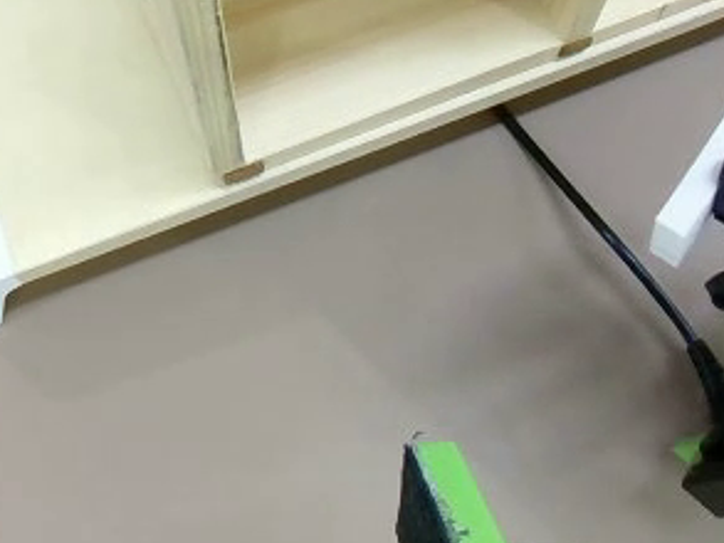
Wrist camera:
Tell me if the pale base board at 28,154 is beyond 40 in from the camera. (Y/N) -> N.
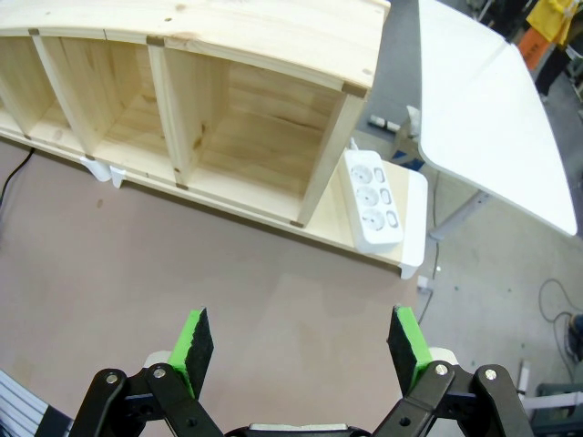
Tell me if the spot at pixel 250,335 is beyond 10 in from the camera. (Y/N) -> Y.
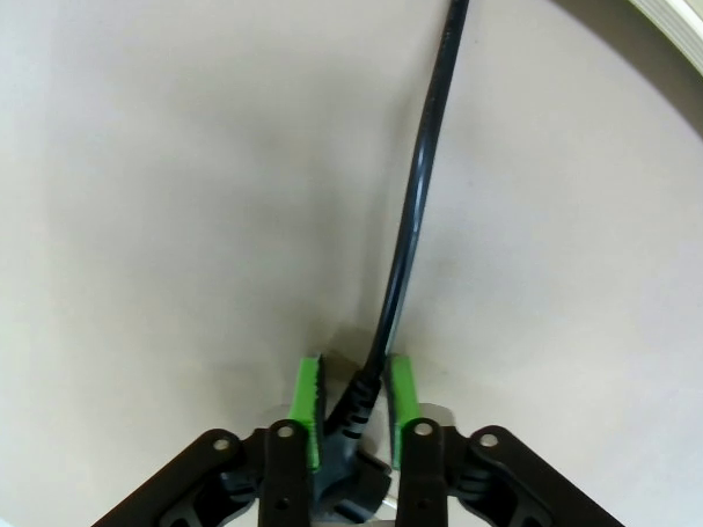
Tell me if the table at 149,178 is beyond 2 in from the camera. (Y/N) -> Y.
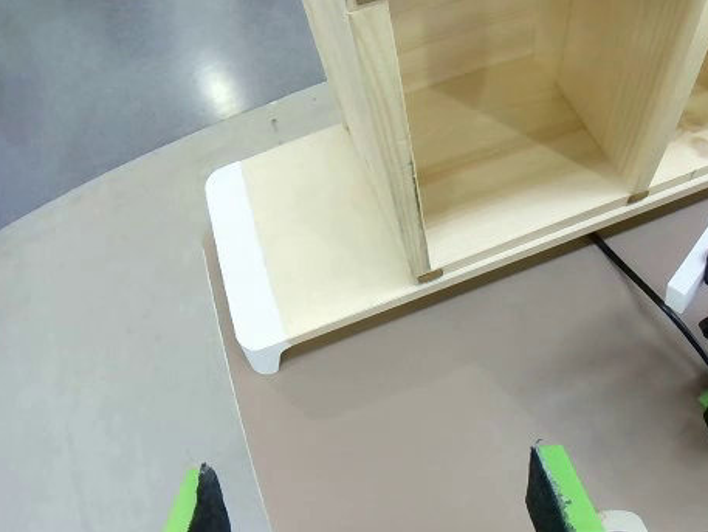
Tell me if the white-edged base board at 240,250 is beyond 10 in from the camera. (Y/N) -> Y.
